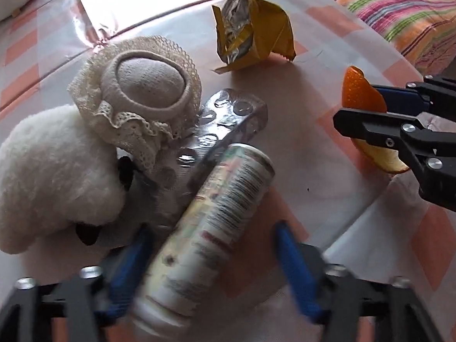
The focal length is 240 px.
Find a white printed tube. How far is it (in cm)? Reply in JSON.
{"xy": [214, 219], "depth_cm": 9.7}
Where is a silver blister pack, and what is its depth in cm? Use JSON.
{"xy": [229, 118], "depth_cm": 13.2}
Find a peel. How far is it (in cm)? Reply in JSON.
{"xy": [355, 87], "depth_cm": 11.5}
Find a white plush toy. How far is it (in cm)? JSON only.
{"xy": [59, 172], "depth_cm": 9.0}
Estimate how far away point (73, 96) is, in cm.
10.0
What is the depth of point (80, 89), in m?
0.101
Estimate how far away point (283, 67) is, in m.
0.174
